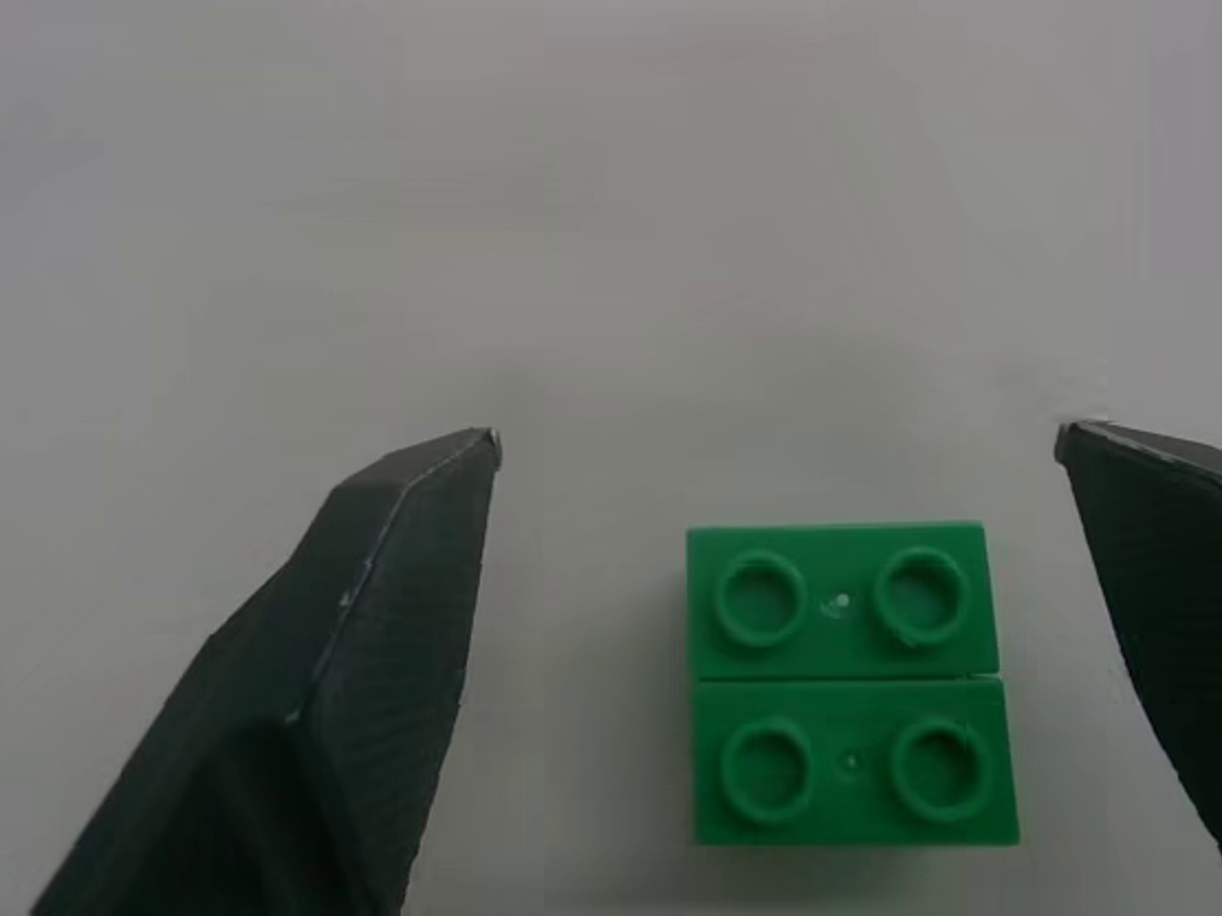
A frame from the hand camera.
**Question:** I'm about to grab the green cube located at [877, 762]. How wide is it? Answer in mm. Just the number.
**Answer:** 16

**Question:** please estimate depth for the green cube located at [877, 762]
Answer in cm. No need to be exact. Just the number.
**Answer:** 9

